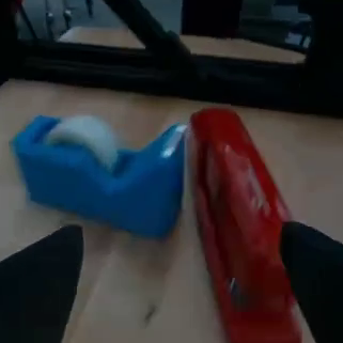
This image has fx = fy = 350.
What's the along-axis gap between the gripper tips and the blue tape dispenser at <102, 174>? 11.8 cm more.
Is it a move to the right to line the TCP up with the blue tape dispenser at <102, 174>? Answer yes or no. No.
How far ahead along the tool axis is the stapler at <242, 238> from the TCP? About 5.4 cm.
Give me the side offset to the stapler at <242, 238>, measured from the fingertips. Close to 3.7 cm right.
